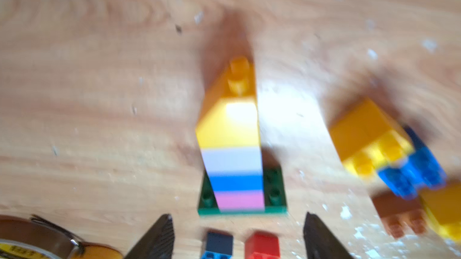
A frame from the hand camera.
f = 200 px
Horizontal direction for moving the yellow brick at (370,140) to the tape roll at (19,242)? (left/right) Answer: left
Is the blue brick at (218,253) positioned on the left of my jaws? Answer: yep
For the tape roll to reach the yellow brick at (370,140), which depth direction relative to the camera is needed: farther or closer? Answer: closer
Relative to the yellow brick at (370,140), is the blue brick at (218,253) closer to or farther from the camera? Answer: farther
